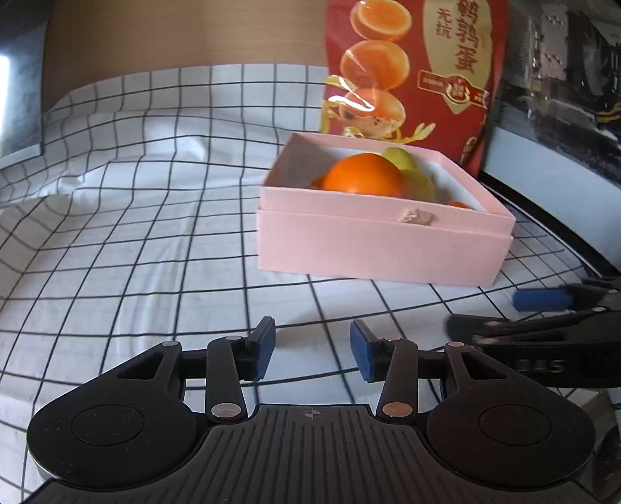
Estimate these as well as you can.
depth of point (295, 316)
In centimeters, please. 19 cm
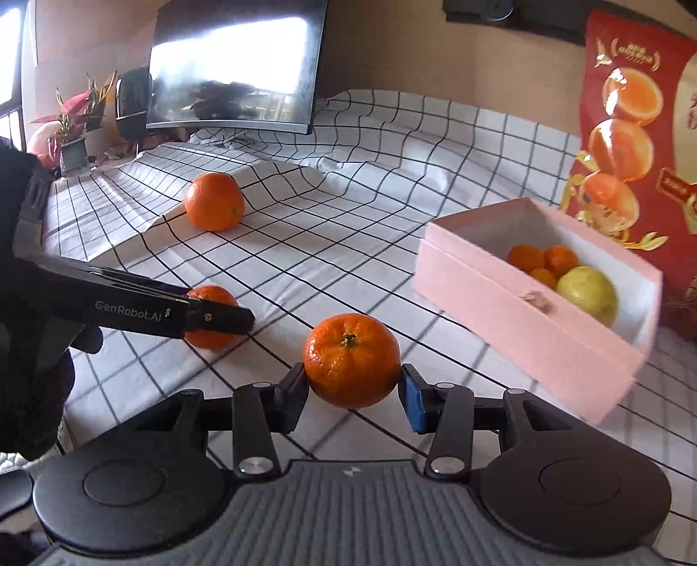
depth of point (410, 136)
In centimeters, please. 45 cm
